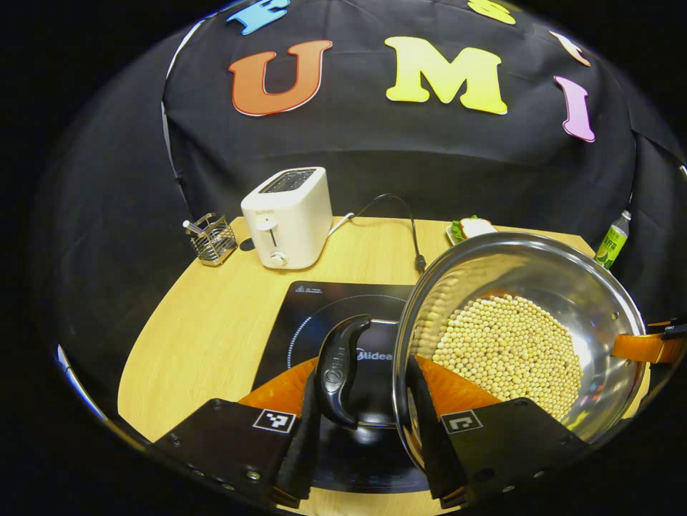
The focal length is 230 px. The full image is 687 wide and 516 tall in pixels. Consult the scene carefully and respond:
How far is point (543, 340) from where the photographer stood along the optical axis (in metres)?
0.16

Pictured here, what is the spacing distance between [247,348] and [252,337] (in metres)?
0.02

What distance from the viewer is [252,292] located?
16.63 inches

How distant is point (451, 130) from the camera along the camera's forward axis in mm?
491

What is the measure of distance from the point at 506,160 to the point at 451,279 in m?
0.62

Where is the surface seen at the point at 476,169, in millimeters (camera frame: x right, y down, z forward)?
(382, -303, 547)

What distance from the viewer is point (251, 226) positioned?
40.1cm

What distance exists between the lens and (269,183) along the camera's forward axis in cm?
45.4

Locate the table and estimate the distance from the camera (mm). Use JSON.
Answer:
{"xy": [206, 337], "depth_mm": 334}

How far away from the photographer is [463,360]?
166mm

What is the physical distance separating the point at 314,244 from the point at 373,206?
293 millimetres

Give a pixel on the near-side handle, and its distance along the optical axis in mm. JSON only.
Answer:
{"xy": [338, 369], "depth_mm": 113}

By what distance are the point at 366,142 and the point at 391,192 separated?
0.607 ft

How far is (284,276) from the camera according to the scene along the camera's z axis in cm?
45.4

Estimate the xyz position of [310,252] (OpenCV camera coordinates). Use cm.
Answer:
(-6.7, -1.2, 45.3)

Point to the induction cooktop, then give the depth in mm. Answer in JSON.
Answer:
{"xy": [320, 315], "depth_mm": 310}

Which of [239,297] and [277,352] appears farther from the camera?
[239,297]

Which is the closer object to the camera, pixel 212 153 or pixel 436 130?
pixel 436 130

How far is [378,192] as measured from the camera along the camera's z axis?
65.2 cm

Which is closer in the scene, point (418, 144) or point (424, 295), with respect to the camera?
point (424, 295)
